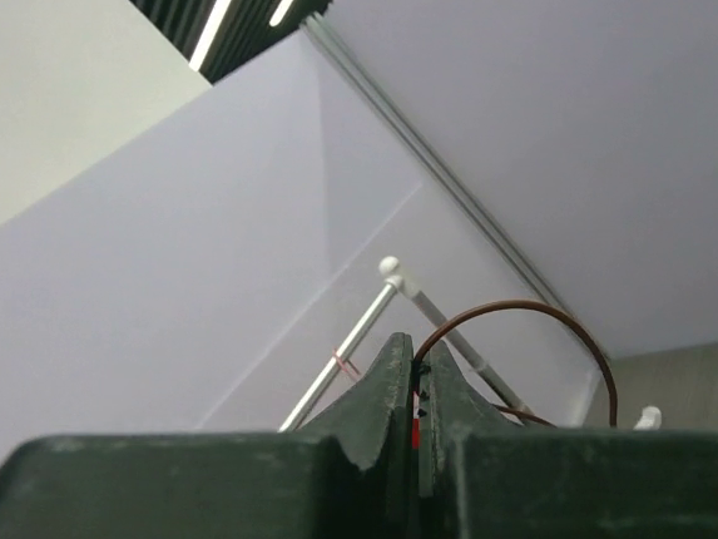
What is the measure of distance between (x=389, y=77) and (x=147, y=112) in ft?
1.40

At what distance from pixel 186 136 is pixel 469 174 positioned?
1.710ft

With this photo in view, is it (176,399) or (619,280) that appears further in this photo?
(619,280)

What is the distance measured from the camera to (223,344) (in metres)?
0.81

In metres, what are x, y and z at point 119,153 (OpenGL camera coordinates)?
(-0.339, 0.166, -0.821)

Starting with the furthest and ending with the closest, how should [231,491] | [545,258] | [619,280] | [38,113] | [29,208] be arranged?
[545,258]
[619,280]
[38,113]
[29,208]
[231,491]

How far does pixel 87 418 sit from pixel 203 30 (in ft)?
13.39

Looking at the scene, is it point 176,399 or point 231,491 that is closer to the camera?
point 231,491

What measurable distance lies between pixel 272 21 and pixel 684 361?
4.38 m

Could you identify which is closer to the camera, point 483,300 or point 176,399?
point 176,399

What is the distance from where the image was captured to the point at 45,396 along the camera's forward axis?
69.1 cm

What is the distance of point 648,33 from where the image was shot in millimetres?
712

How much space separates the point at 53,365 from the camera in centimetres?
70.4

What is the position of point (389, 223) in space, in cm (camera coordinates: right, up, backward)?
(5.9, 8.4, -100.6)

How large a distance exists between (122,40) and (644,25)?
0.82 m

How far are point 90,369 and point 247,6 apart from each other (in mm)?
4357

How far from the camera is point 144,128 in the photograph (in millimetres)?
922

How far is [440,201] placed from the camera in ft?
3.55

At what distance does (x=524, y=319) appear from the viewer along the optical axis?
109.9 cm

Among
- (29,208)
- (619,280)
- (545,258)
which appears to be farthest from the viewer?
(545,258)

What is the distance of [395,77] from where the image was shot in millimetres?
1022

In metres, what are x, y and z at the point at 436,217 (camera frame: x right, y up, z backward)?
(0.156, 0.103, -1.065)

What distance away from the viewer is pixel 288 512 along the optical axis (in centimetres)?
3.3
